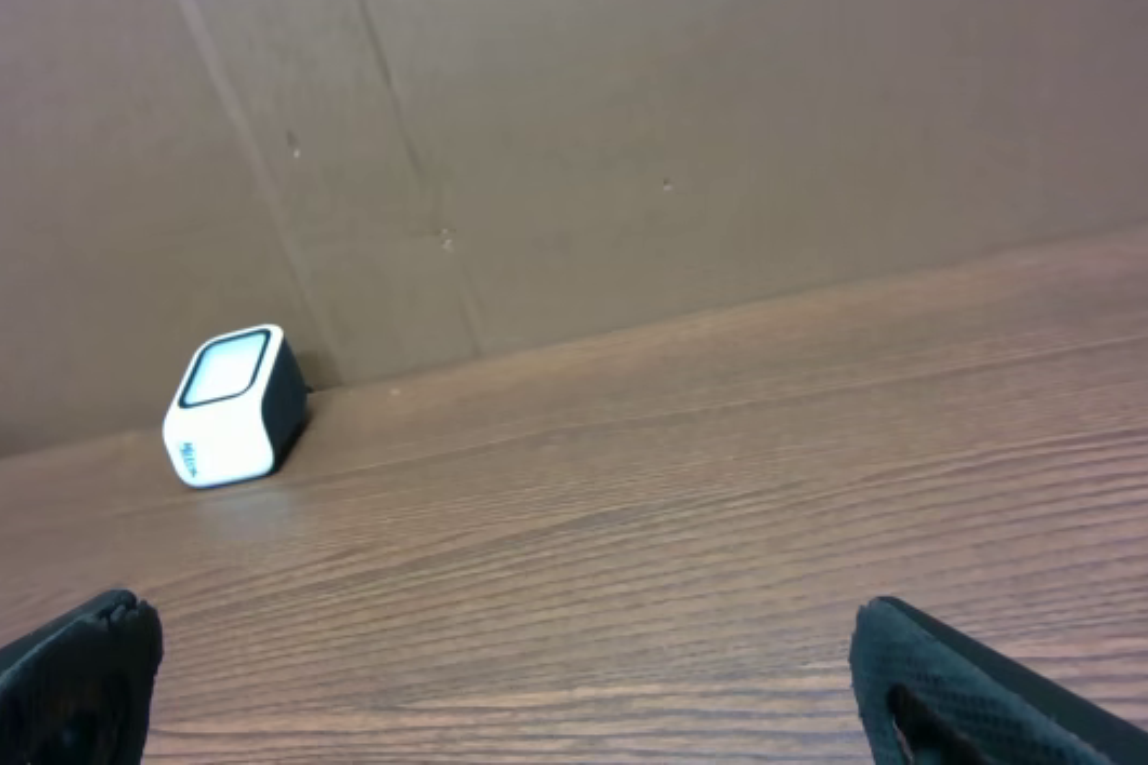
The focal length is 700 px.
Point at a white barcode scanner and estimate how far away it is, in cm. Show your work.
Location: (234, 418)
Edges: (162, 425), (305, 390)
Apparent size = sqrt((305 - 162)**2 + (425 - 390)**2) = 147 px
Real size ~ 11.9 cm
Distance from the camera = focal length * real size / apparent size = 700 * 11.9 / 147 = 56.7 cm
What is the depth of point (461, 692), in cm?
32.0
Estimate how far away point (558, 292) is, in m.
0.625
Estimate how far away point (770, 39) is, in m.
0.510
